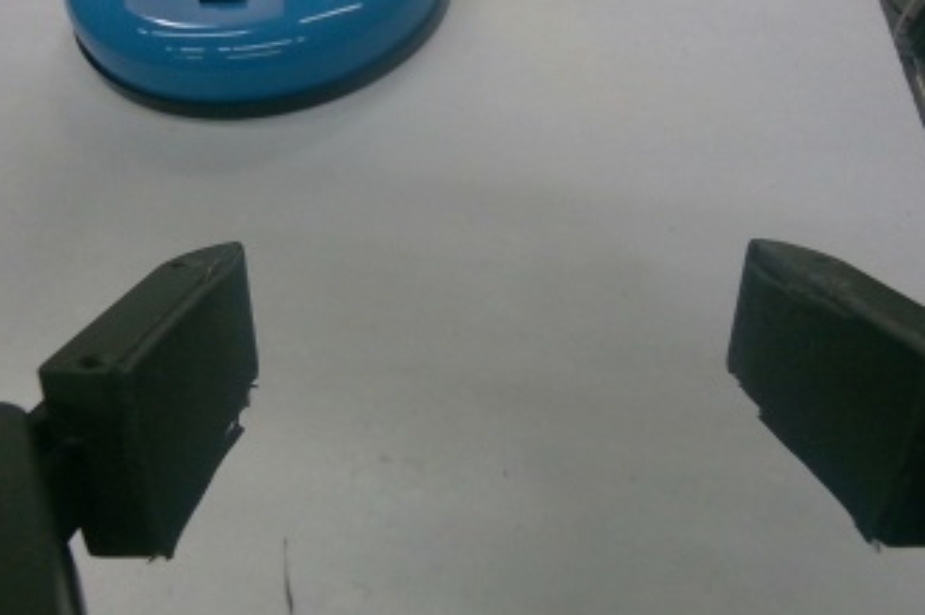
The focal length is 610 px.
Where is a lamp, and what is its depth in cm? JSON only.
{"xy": [257, 15], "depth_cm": 19.3}
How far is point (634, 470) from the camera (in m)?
0.136
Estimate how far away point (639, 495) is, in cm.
13.3
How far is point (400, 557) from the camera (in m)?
0.128
